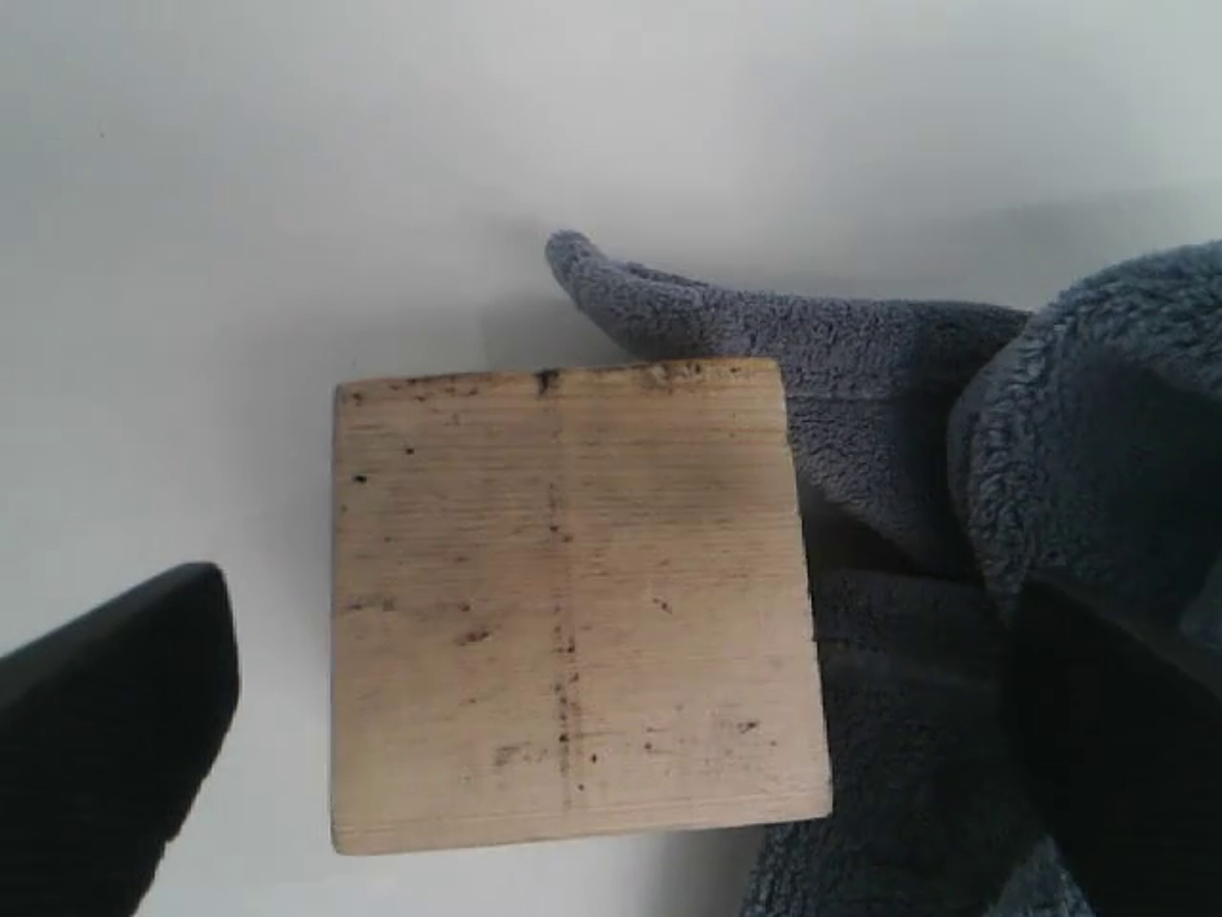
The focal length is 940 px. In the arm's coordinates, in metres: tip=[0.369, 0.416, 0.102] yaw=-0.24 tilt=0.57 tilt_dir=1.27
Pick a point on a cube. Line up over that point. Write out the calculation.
Cube: at (571, 602)
Spot straight below the gripper: (606, 671)
Gap right in the image ~ -0.006 m
Gap up in the image ~ 0.011 m
Image right, in the arm's axes = (cos(yaw), sin(yaw)) = (cos(-0.24), sin(-0.24)) = (0.971, -0.238)
Image up, in the arm's axes = (-sin(yaw), cos(yaw)) = (0.238, 0.971)
Move = gap right * image right + gap up * image up = -0.006 * (0.971, -0.238) + 0.011 * (0.238, 0.971) = (-0.003, 0.012) m
New position = tip + move = (0.369, 0.416) + (-0.003, 0.012) = (0.366, 0.428) m
Length of the move = sqrt((-0.003)**2 + 0.012**2) = 0.012 m
Lined up before moving (within 0.02 m)? 0.012 < 0.02, so yes
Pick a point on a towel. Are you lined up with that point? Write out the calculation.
Towel: at (919, 438)
Spot straight below the gripper: (606, 671)
Gap right in the image ~ 0.069 m
Gap up in the image ~ 0.048 m
Image right, in the arm's axes = (cos(yaw), sin(yaw)) = (cos(-0.24), sin(-0.24)) = (0.971, -0.238)
Image up, in the arm's axes = (-sin(yaw), cos(yaw)) = (0.238, 0.971)
Move = gap right * image right + gap up * image up = 0.069 * (0.971, -0.238) + 0.048 * (0.238, 0.971) = (0.078, 0.030) m
New position = tip + move = (0.369, 0.416) + (0.078, 0.030) = (0.447, 0.446) m
Length of the move = sqrt(0.078**2 + 0.030**2) = 0.084 m
Lined up (within 0.02 m)? 0.084 >= 0.02, so no
